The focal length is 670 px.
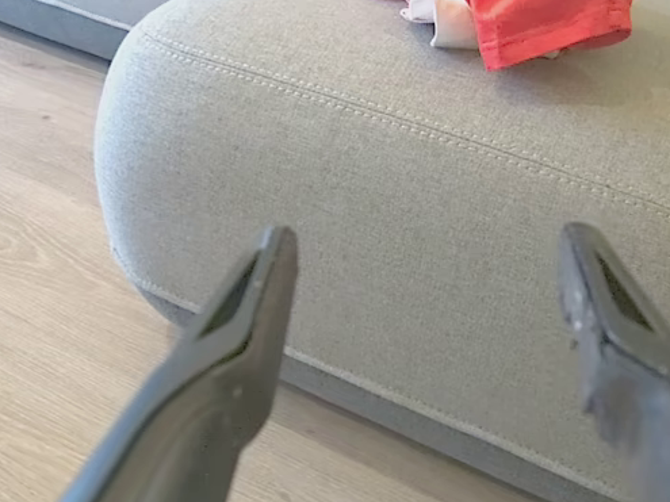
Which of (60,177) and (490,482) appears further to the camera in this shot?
(60,177)

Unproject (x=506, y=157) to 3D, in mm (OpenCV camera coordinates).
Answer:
(104, -57, 395)

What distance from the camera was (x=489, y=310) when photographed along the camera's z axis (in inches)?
17.14

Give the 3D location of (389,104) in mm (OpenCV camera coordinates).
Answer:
(34, -96, 427)

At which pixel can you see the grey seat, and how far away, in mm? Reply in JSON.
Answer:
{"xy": [460, 169], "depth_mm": 408}

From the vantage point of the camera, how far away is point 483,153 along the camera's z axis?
40.1 cm

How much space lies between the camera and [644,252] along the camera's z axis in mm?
370

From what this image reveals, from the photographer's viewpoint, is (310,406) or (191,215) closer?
(191,215)

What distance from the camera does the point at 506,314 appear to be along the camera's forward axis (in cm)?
43.0

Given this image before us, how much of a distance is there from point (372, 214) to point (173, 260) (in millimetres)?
197

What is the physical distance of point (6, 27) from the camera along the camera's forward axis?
1247 mm

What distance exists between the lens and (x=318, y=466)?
621mm

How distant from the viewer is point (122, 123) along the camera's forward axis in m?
0.53

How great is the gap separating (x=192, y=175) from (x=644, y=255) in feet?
1.05

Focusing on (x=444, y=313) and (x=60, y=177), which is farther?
(x=60, y=177)

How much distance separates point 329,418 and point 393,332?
0.654 ft

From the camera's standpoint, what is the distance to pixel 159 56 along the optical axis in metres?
0.50

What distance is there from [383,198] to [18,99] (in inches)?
32.87
